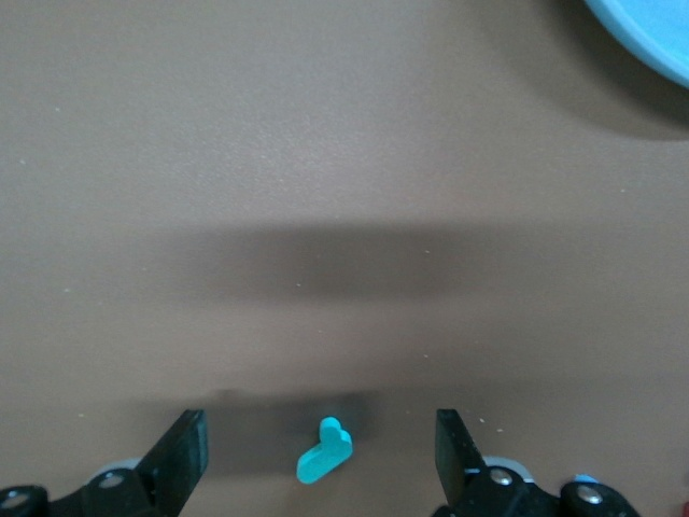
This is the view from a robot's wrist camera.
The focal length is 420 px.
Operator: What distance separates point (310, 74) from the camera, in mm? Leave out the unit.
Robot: 155
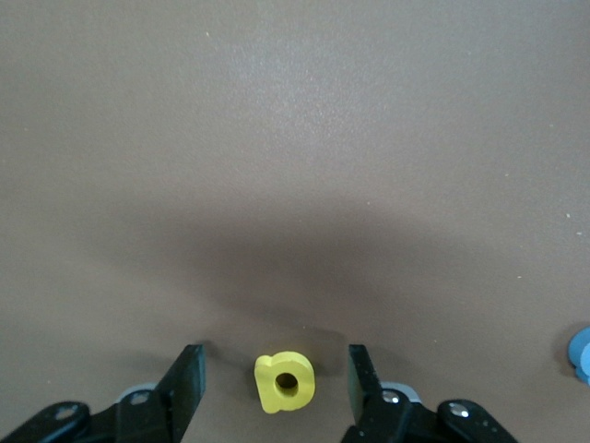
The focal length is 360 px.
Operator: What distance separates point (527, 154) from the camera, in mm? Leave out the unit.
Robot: 145
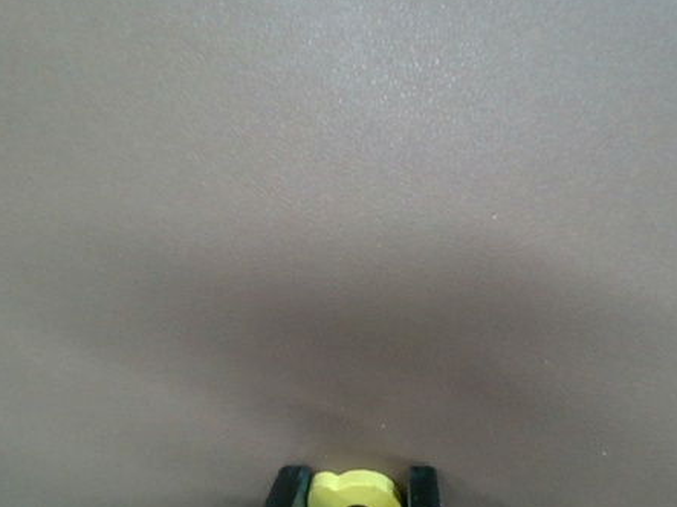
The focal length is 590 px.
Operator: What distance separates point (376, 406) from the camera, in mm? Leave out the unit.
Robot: 152
